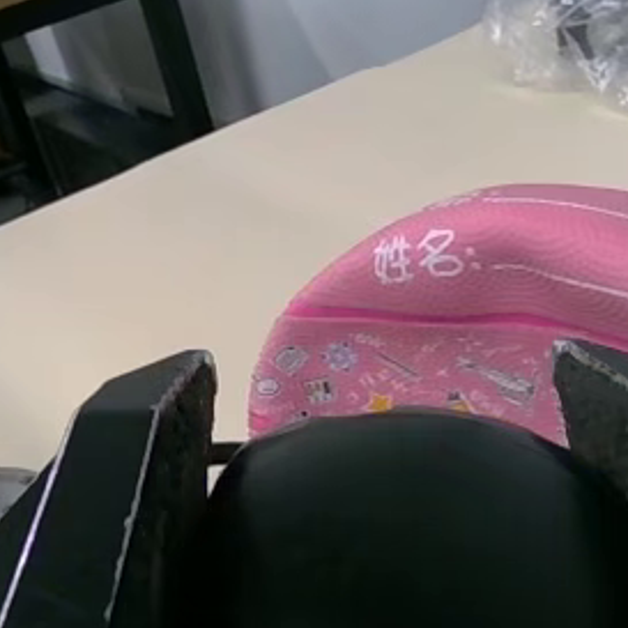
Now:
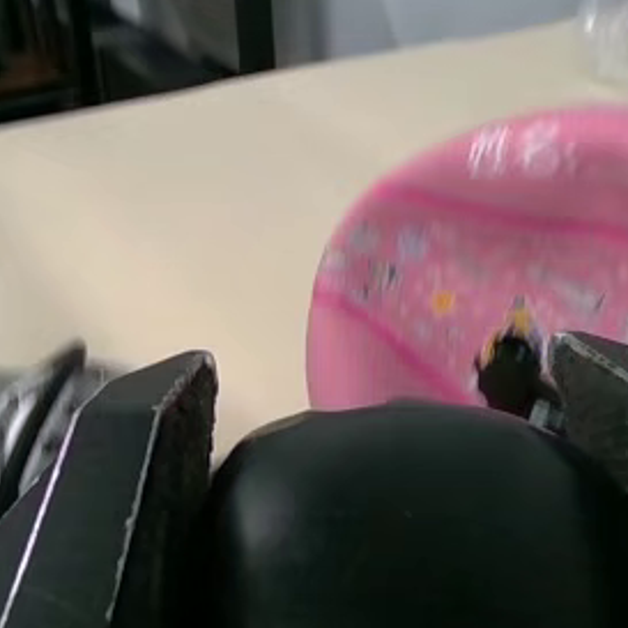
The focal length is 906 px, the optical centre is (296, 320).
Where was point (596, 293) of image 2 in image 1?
[527, 380]
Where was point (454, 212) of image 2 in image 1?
[373, 322]
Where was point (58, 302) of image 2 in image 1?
[22, 435]
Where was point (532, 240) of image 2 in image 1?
[454, 338]
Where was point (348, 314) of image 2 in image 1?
hidden
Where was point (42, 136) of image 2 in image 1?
out of view
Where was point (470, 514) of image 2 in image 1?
on the gripper
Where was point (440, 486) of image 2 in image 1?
on the gripper
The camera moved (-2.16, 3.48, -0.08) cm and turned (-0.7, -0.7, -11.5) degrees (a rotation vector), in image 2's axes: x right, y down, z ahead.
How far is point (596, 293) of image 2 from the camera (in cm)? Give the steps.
Same point in image 1: (527, 380)
Lens distortion: small
Without the rotation = (527, 380) rotated by (0.7, 0.7, 11.5) degrees = (523, 415)
Disparity in y = 415 - 293 = 122 px
Pixels from centre = 415 - 320 = 95 px
Depth = (focal length · move down - pixels from centre · move ahead) / disparity = (906 · 3.48 - 95 · (-0.08)) / 122 = (3152.88 - (-7.6)) / 122 = 3160.48 / 122 = 25.9 cm
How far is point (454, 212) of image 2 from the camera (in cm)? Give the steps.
Same point in image 1: (373, 322)
Lens distortion: small
Without the rotation = (373, 322) rotated by (0.7, 0.7, 11.5) degrees = (383, 327)
Disparity in y = 327 - 212 = 115 px
Pixels from centre = 327 - 320 = 7 px
Depth = (focal length · move down - pixels from centre · move ahead) / disparity = (906 · 3.48 - 7 · (-0.08)) / 115 = (3152.88 - (-0.56)) / 115 = 3153.44 / 115 = 27.4 cm
